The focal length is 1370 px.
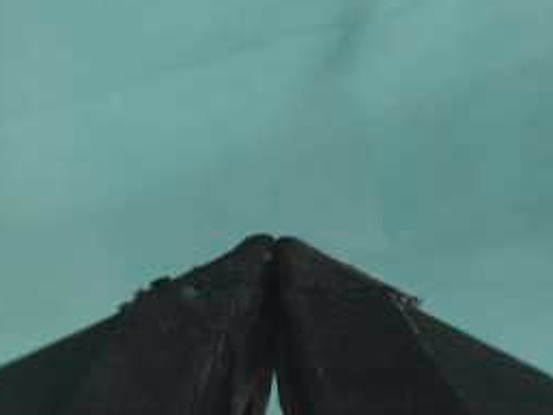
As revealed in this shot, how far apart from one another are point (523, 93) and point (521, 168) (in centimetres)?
2.9

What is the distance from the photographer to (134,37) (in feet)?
1.423

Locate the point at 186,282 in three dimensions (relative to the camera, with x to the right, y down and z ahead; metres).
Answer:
(-0.009, 0.008, 0.142)

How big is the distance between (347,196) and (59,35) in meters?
0.118

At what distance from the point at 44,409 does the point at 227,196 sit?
1.203 ft

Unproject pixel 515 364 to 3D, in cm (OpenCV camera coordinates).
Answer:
(2.0, 1.3, 11.4)

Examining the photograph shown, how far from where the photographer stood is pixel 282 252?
0.155 metres

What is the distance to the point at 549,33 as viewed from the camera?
0.469 m

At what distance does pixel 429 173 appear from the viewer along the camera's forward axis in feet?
1.587

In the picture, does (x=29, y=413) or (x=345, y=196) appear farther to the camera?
(x=345, y=196)

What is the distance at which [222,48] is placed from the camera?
442 mm

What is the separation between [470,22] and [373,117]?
0.148 feet

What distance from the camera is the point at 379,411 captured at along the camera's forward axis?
103 mm

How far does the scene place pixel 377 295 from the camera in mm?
135

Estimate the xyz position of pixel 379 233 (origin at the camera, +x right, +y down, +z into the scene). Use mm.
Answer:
(37, 9, 491)

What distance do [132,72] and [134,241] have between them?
2.49 inches

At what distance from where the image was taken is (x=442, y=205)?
492 mm

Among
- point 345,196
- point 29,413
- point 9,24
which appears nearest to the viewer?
point 29,413

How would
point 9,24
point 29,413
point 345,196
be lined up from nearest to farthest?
point 29,413 < point 9,24 < point 345,196

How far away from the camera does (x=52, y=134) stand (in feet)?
1.455
